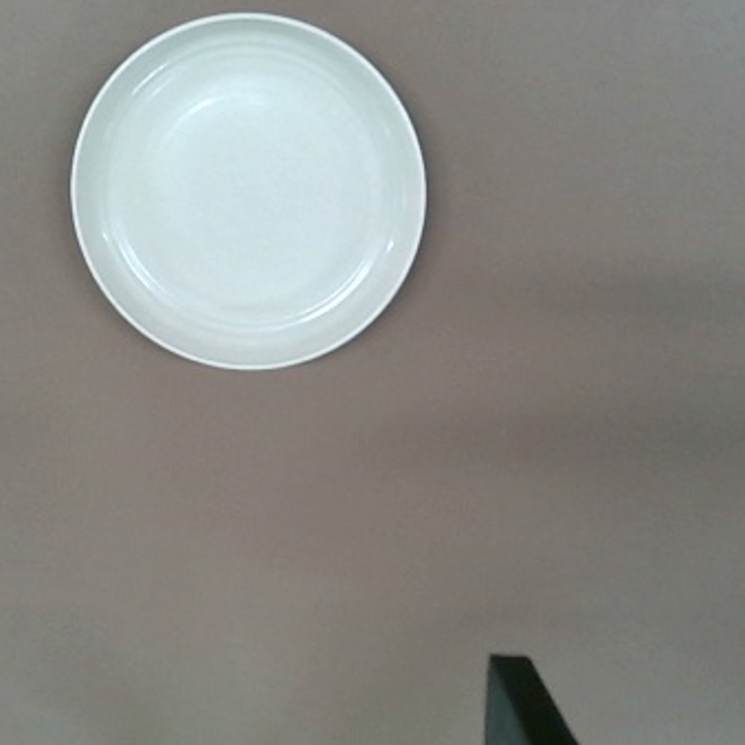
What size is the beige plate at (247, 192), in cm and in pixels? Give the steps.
Real size ≈ 20.0 cm
Opposite edges: (247, 14), (247, 370)
Apparent size = 370 − 14 = 356 px
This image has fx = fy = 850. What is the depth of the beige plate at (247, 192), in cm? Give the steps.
Distance from the camera = focal length × real size ÷ apparent size = 850 × 20.0 ÷ 356 = 47.8 cm
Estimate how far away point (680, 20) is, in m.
0.470
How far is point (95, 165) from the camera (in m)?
0.477
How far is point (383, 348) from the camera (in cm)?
53.0
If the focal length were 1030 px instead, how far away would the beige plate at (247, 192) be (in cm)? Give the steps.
Distance from the camera = focal length × real size ÷ apparent size = 1030 × 20.0 ÷ 356 = 57.9 cm
